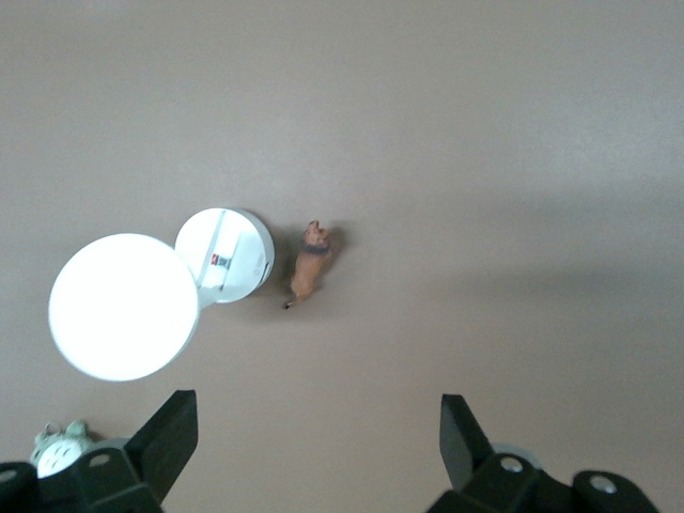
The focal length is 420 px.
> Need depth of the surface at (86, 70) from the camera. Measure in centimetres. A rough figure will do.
It's about 53 cm away.
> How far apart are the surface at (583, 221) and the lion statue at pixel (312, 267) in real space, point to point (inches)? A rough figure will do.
I'd say 13 in.
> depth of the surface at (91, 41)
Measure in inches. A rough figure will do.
Roughly 21 in.
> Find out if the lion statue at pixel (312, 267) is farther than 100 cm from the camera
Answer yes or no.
No
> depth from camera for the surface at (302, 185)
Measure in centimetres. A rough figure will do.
I'd say 52 cm.
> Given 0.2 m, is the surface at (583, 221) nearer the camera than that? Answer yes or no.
No
